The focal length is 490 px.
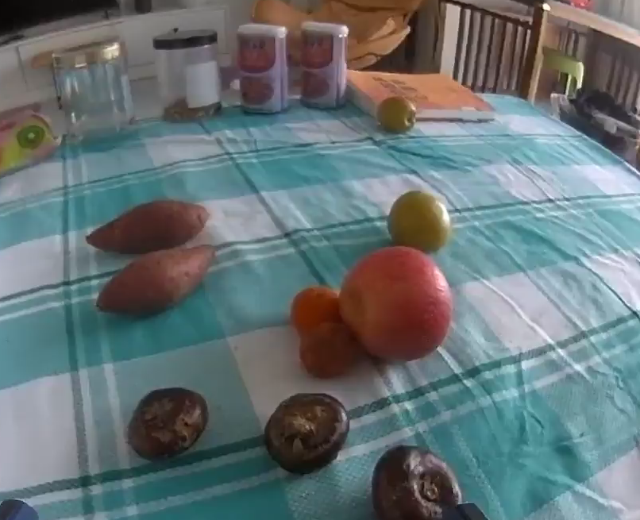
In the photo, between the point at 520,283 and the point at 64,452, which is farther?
the point at 520,283

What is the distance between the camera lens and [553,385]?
295 millimetres

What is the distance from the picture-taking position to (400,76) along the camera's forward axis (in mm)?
757

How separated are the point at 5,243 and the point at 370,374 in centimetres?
33.9

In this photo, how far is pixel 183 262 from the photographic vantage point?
31.9cm

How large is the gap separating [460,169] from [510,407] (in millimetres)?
330

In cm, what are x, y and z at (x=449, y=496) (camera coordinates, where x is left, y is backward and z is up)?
(-6.3, -20.2, -10.4)

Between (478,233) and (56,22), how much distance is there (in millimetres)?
2845

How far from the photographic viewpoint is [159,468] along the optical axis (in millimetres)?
224

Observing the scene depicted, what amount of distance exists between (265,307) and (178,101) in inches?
15.74

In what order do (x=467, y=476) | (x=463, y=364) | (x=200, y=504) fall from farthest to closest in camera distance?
(x=463, y=364)
(x=467, y=476)
(x=200, y=504)

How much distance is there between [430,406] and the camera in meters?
0.271

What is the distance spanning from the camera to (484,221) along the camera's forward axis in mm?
455

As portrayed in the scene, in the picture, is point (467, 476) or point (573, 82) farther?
point (573, 82)

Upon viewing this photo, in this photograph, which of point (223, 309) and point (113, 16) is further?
point (113, 16)

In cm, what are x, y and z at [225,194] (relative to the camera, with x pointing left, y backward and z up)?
(8.7, -45.5, 6.3)

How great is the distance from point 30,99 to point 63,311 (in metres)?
2.683

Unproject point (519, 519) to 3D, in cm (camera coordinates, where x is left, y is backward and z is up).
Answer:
(-11.1, -21.5, -12.7)

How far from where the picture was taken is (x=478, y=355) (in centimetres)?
30.8

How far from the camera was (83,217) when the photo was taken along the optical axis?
1.367 ft

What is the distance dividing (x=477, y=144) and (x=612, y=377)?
1.284ft

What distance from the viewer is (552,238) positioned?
449mm

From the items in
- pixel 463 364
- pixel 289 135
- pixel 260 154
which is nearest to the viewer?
pixel 463 364
